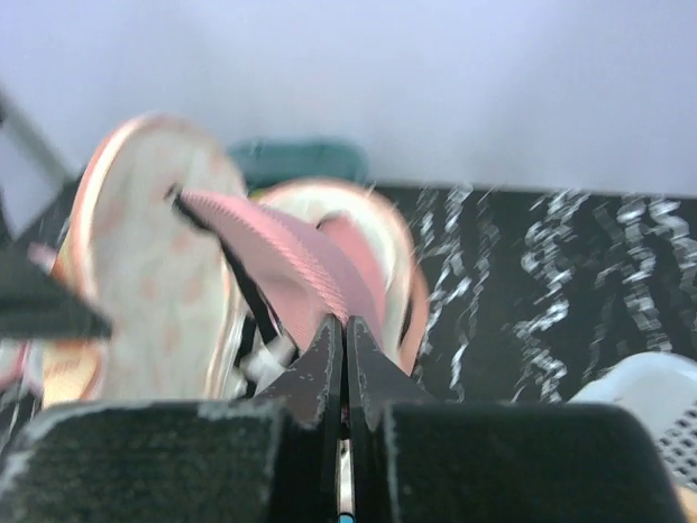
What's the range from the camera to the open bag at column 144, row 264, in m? Around 0.324m.
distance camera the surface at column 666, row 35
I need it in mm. Close to 441mm.
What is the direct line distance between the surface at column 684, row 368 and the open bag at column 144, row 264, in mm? Looks like 403mm.
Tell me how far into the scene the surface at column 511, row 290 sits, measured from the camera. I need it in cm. Around 51.2cm.
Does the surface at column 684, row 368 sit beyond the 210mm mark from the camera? Yes.
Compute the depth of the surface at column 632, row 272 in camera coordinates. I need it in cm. 50.0cm, roughly.
